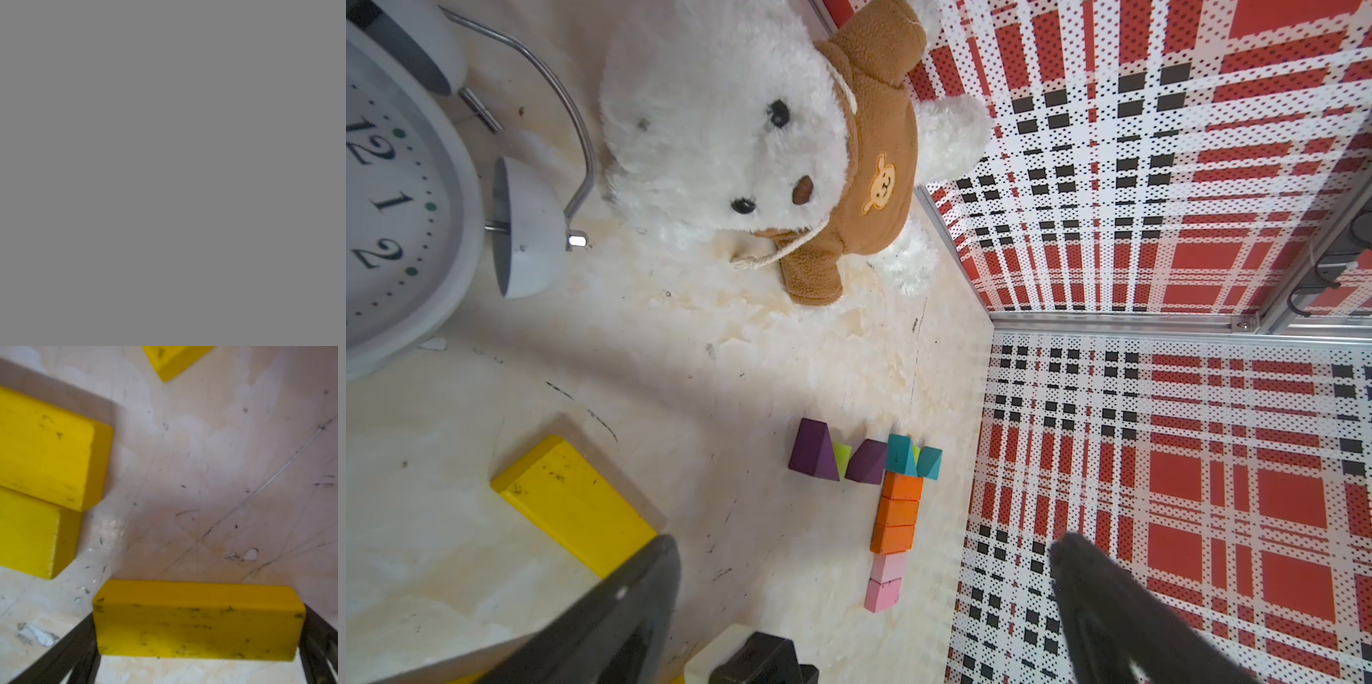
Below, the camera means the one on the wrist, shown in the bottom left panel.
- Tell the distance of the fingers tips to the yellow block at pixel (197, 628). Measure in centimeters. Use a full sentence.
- From the end effector fingertips to the yellow block at pixel (197, 628) it is 1.4 cm.
